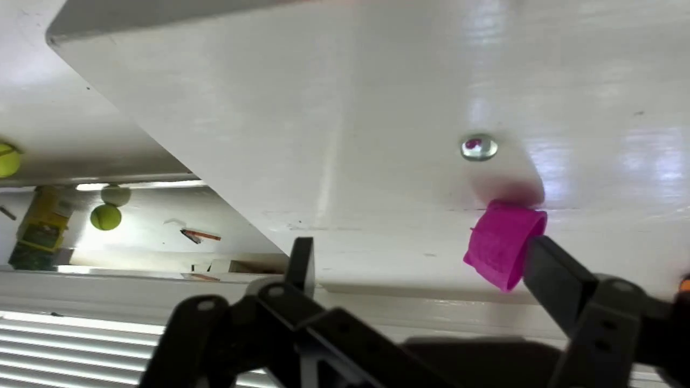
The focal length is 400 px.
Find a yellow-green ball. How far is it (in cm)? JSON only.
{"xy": [105, 217], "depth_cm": 87.7}
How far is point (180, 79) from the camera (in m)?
0.196
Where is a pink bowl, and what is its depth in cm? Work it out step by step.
Pixel: (497, 244)
Endpoints: (484, 278), (520, 205)
Apparent span = √((520 − 484)² + (278 − 205)²) = 81 px
Physical span ≈ 5.3 cm
Distance from the camera = focal length × physical span / apparent span = 400 × 5.3 / 81 = 26.2 cm
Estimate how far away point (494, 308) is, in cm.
48.6
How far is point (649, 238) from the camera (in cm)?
29.1
